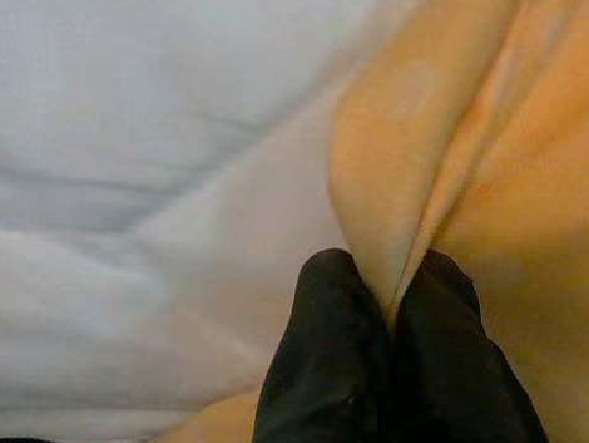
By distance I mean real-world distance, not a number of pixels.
1. Determine the distance from the spot at pixel x=563, y=161 to the spot at pixel x=261, y=419. Tell me briefly.
Estimated: 66 mm.
2. Determine the distance from the spot at pixel x=410, y=208 to the spot at pixel x=454, y=101. Tell me briefly.
Estimated: 19 mm.
3. Determine the distance from the spot at pixel x=177, y=414 to the spot at pixel x=370, y=350. Tell me briefly.
Estimated: 140 mm.
4. what depth is the spot at pixel x=410, y=208 at
Answer in a sentence.
It's roughly 74 mm from the lens.
5. How much distance separates the camera from the spot at pixel x=370, y=350? Tell me briefly.
Looks like 64 mm.
6. closest to cam between the spot at pixel x=563, y=161 and the spot at pixel x=177, y=414? Answer in a sentence.
The spot at pixel x=563, y=161 is nearer the lens.
